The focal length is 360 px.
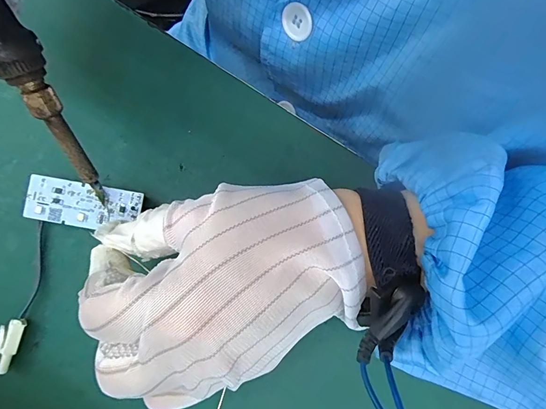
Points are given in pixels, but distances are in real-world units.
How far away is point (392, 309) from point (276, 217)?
57 millimetres

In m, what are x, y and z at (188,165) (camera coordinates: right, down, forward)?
(-0.050, -0.023, 0.216)

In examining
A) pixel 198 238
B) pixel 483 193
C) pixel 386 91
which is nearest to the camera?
pixel 483 193

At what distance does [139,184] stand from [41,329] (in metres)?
0.093

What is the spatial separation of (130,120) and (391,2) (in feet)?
0.529

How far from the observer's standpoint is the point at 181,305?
0.410 feet

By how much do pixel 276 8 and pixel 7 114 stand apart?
0.175 m

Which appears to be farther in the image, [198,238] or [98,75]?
[98,75]

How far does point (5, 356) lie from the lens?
0.193 m

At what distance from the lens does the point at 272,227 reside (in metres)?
0.136

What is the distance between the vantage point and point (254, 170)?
8.41 inches

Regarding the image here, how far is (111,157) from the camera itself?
0.218 metres

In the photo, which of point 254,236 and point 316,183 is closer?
point 254,236

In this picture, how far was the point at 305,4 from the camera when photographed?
0.191 metres

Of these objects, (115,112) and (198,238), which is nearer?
(198,238)

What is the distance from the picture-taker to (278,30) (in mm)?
209

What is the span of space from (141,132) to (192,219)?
0.338 feet

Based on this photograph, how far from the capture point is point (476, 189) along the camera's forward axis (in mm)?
119

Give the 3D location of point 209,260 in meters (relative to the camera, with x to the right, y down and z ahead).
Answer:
(-0.023, 0.020, 0.130)

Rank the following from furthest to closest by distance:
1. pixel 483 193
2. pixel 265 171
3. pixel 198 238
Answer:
pixel 265 171 > pixel 198 238 > pixel 483 193

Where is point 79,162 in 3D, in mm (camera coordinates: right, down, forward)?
(-96, -21, 184)

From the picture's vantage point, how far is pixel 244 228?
136mm

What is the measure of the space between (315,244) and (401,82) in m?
0.104
